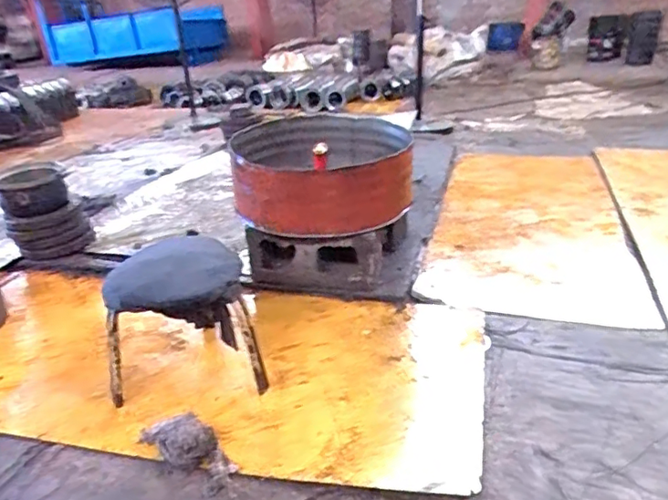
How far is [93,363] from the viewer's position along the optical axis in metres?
1.351

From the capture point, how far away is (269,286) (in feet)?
5.321

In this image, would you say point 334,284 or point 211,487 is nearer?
point 211,487

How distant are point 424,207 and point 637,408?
1.072 meters

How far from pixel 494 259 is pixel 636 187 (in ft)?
2.796

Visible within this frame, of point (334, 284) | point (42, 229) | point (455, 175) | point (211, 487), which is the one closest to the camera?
point (211, 487)

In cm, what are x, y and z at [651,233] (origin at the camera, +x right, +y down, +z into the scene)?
(102.0, -5.4, 180.2)

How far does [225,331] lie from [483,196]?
1.346 meters

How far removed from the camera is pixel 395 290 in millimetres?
1493

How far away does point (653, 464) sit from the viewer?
974 millimetres

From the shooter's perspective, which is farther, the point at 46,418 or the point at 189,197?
the point at 189,197

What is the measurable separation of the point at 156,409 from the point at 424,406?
583 millimetres

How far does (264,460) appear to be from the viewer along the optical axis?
1034 millimetres

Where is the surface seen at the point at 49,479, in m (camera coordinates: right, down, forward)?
(-0.540, 0.436, 1.063)

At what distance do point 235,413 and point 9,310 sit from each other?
102.5 cm

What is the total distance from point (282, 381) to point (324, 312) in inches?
10.45

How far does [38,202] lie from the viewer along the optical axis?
6.639 ft

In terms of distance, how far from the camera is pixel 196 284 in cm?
113.5

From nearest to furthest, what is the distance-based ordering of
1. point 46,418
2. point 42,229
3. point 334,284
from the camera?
point 46,418 < point 334,284 < point 42,229

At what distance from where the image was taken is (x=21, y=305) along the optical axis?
176.3 cm

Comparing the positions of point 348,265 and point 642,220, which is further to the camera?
point 642,220

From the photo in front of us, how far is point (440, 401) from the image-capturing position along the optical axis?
1125 mm

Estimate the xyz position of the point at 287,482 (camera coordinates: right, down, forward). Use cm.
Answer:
(-8.2, 41.1, 99.1)
